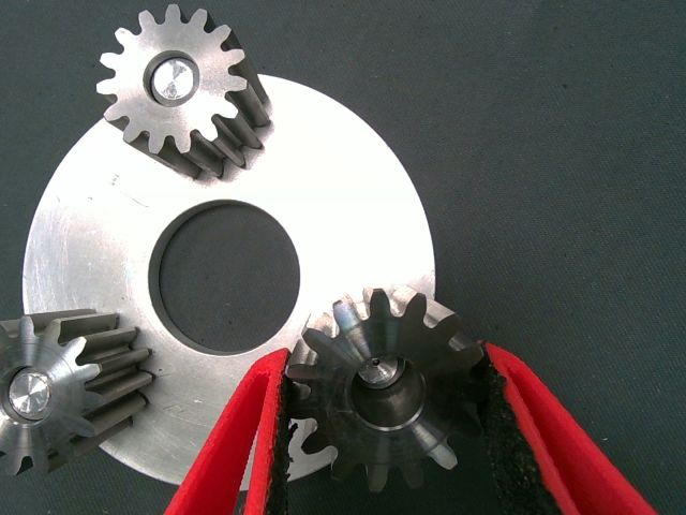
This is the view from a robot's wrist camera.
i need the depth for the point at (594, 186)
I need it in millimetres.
136 mm
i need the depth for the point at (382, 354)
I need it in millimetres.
83 mm
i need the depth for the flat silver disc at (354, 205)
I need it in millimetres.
133 mm
